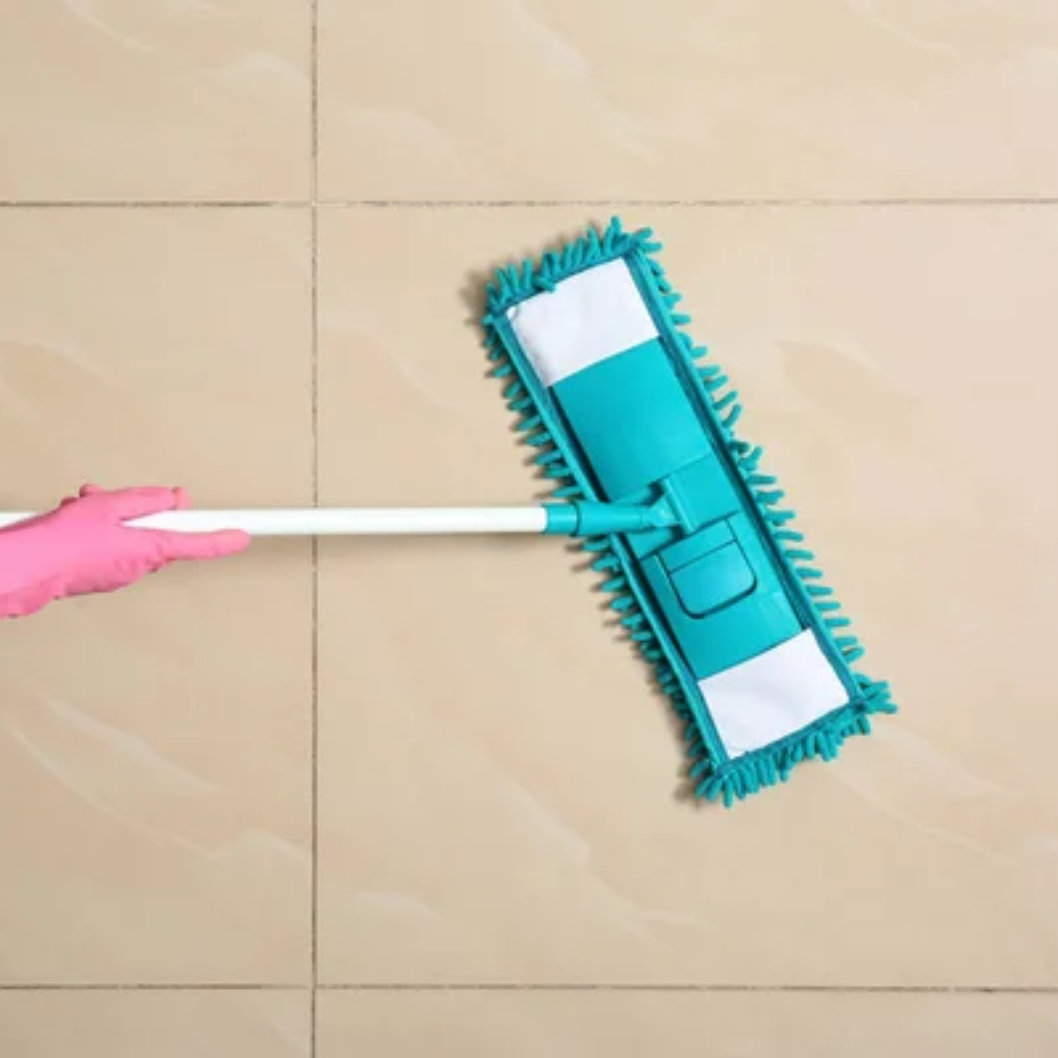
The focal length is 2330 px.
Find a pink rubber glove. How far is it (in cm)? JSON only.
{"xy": [27, 567], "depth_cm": 156.0}
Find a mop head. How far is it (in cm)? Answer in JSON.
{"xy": [718, 490], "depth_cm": 184.6}
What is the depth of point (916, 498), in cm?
188.3
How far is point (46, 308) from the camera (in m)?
1.870
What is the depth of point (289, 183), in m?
1.870
